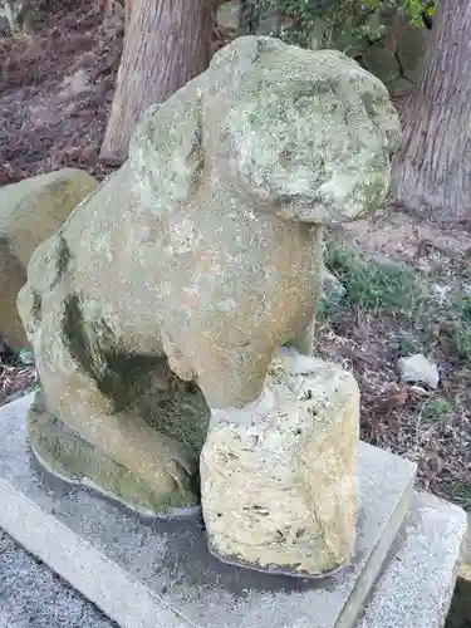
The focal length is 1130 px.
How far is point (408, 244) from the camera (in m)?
3.22
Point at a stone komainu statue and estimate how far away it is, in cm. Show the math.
Location: (199, 263)
Edge pixels: (67, 474), (334, 52)
Span in the image = √((334 − 67)² + (474 − 52)²) = 499 px
Actual span ≈ 60.2 cm
Distance from the camera = focal length × actual span / span in the image = 1130 × 60.2 / 499 = 136.3 cm
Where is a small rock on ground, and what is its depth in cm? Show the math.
Location: (418, 371)
Edge pixels: (397, 362), (438, 378)
Span in the image = √((438 − 397)² + (378 − 362)²) = 44 px
Actual span ≈ 10.3 cm
Distance from the camera = focal length × actual span / span in the image = 1130 × 10.3 / 44 = 264.5 cm
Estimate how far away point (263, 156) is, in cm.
125.1
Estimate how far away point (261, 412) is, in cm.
145.7
